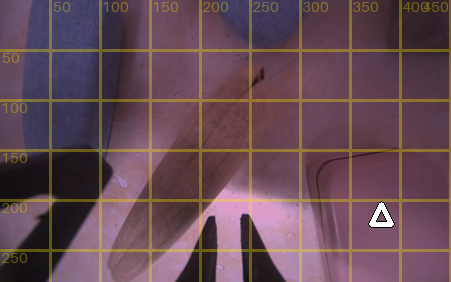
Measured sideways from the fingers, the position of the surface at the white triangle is 3.9 inches right.
